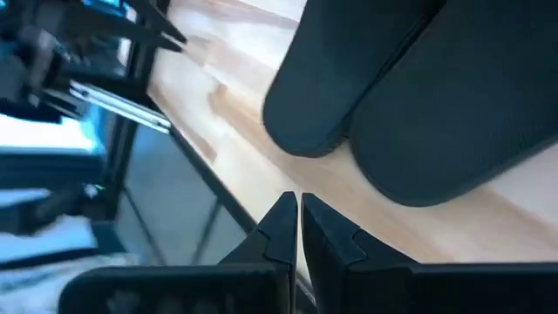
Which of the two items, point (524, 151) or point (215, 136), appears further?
point (215, 136)

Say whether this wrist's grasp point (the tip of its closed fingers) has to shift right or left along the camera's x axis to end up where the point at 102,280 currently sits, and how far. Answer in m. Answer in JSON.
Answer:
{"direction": "left", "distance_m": 0.032}

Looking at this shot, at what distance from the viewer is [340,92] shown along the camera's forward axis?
0.636 ft

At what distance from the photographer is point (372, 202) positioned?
0.669ft

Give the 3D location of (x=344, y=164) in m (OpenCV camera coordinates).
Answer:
(0.052, 0.006, 0.221)

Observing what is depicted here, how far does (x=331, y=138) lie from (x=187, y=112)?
0.262m

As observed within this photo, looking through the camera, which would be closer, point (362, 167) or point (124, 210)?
point (362, 167)

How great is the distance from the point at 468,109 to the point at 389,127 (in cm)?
4.2

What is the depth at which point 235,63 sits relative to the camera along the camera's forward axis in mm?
322

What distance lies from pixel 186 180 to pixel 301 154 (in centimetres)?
23.3

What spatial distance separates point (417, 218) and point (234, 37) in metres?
0.265

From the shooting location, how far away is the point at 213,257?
34.4cm

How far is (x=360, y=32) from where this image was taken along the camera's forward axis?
0.182 m

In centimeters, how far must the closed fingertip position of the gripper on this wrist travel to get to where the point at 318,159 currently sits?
13.3

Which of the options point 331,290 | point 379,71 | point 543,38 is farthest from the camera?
point 379,71

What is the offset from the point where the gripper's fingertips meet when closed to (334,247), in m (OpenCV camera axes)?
(0.002, 0.002, -0.044)

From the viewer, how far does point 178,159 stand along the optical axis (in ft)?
1.356

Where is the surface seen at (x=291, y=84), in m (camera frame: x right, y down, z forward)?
(0.010, -0.056, 0.221)

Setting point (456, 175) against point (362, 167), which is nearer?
point (456, 175)

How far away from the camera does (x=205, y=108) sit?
0.366 meters

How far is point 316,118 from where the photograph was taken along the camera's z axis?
0.207 meters

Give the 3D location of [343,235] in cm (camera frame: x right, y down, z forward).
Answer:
(1.6, 1.9, 7.0)

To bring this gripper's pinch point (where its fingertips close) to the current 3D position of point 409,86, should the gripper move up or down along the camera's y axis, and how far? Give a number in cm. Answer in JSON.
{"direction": "up", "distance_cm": 5.9}

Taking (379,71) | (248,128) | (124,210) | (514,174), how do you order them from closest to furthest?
(514,174)
(379,71)
(248,128)
(124,210)

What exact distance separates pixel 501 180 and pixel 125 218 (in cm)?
60.4

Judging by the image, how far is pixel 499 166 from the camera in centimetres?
13.5

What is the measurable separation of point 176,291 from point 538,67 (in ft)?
0.552
